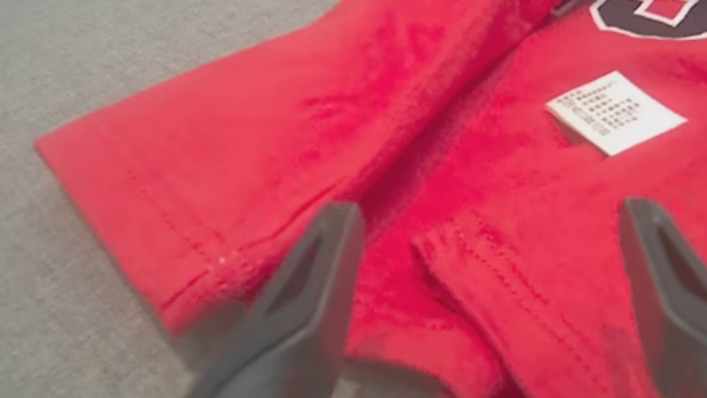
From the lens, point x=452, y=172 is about 16.3 centimetres away.
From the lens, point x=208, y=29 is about 24.9 centimetres away.
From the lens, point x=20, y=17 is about 28.3 centimetres away.
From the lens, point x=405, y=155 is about 16.1 centimetres away.
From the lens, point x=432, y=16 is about 19.6 centimetres away.
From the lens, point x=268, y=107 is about 17.0 centimetres away.
